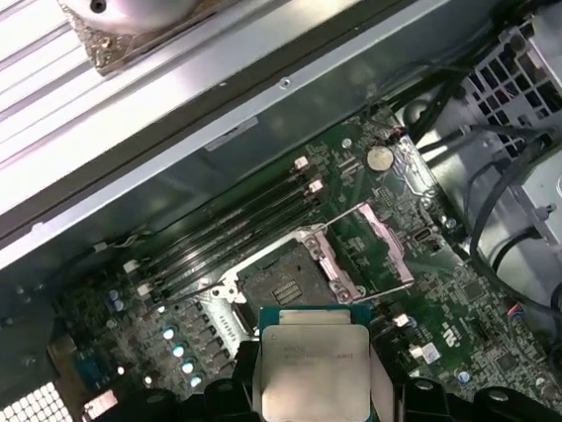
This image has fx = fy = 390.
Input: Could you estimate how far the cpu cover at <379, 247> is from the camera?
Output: Approx. 11.8 inches.
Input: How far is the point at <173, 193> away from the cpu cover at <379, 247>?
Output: Approx. 6.2 inches.
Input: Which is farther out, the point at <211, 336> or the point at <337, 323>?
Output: The point at <211, 336>.
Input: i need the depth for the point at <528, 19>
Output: Approx. 8.8 inches.
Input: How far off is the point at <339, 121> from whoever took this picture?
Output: Approx. 12.0 inches.
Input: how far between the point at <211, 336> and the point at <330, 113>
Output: Approx. 7.3 inches.
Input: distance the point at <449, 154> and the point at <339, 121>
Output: Approx. 3.7 inches.
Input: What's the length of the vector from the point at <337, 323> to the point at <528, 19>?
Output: Approx. 8.3 inches.
